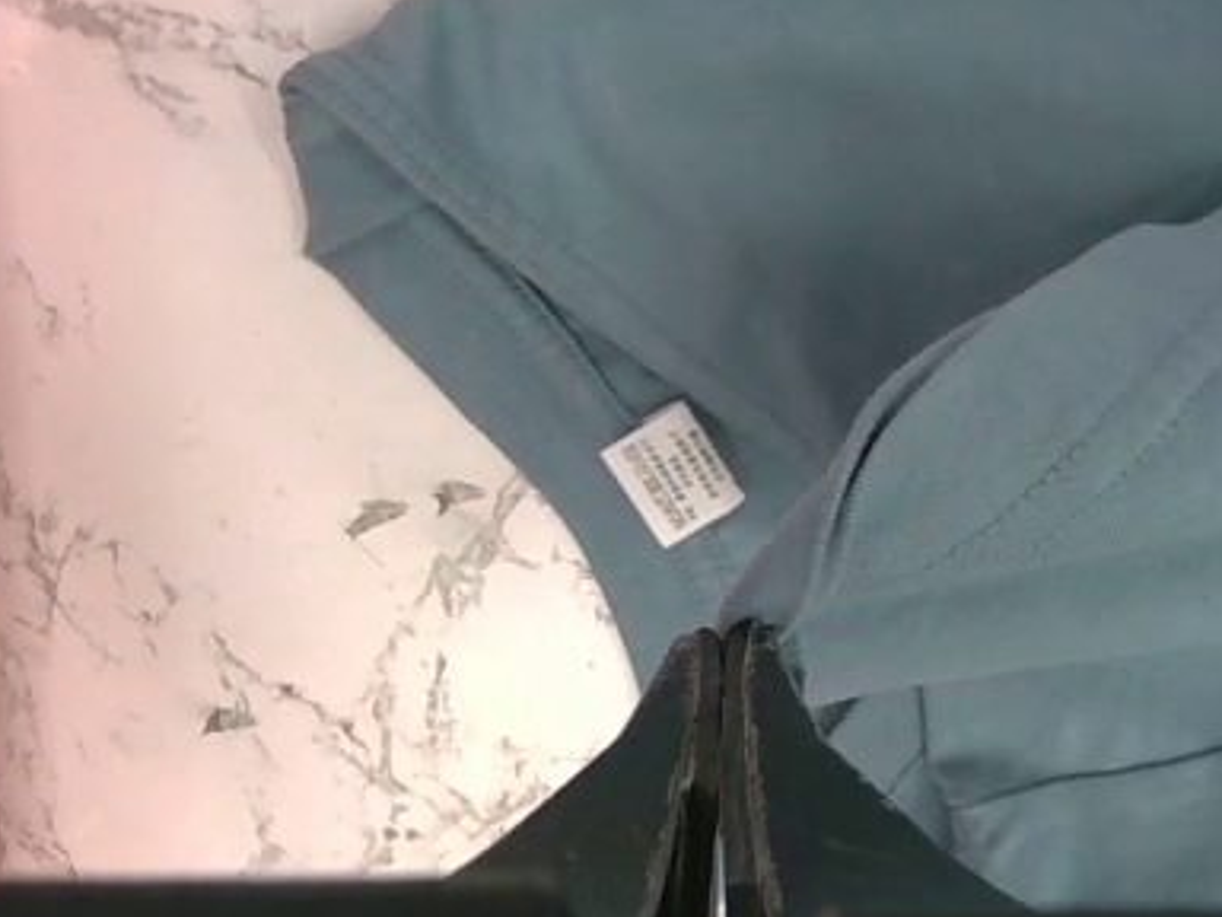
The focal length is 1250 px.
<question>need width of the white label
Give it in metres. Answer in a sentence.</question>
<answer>The true width of the white label is 0.02 metres.</answer>
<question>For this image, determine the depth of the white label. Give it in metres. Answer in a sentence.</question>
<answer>The white label appears at a camera distance of 0.27 metres.</answer>
